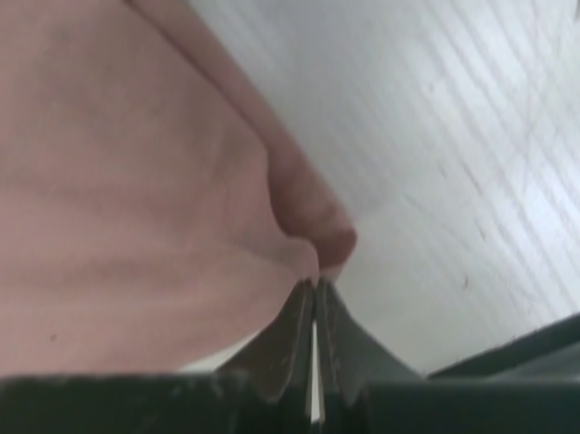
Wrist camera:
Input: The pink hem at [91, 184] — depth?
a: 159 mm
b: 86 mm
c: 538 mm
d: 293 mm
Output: a
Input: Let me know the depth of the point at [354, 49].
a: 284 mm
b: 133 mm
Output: b
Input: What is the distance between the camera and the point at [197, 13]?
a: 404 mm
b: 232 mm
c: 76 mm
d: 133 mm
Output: d
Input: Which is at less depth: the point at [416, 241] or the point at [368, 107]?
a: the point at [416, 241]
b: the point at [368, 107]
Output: b
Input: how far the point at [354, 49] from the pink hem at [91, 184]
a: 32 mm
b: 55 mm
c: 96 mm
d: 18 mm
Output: c
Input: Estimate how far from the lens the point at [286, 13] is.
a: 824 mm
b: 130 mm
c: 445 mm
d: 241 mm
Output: b
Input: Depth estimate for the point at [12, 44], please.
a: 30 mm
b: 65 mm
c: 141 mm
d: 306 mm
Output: c
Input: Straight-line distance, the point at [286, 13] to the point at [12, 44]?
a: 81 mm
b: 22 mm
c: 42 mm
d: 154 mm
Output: a
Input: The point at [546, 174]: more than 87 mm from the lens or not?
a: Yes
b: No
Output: a
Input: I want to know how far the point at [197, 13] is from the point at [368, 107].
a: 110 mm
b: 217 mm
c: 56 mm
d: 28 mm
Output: c
